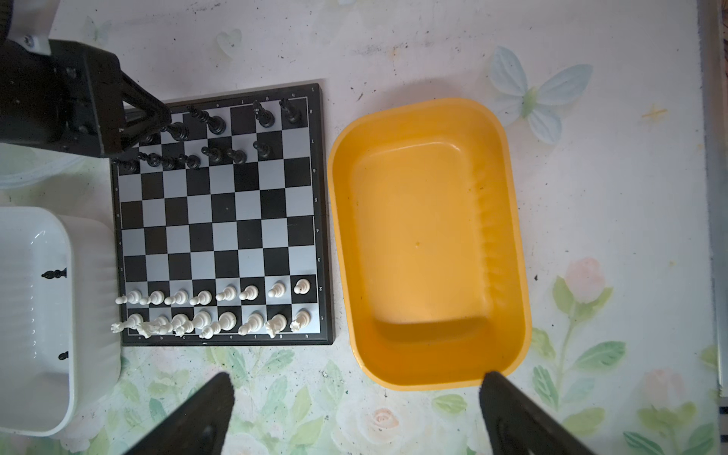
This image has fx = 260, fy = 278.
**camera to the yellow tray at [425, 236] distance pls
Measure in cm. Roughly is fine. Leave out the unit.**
29

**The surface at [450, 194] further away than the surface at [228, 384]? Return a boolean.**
True

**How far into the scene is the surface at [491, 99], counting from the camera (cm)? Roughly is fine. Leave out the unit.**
29

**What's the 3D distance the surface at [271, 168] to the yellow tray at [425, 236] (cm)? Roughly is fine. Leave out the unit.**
20

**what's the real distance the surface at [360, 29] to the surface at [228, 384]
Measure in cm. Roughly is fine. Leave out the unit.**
36

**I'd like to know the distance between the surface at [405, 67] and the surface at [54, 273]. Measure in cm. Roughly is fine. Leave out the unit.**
50

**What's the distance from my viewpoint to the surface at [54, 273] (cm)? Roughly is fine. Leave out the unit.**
33

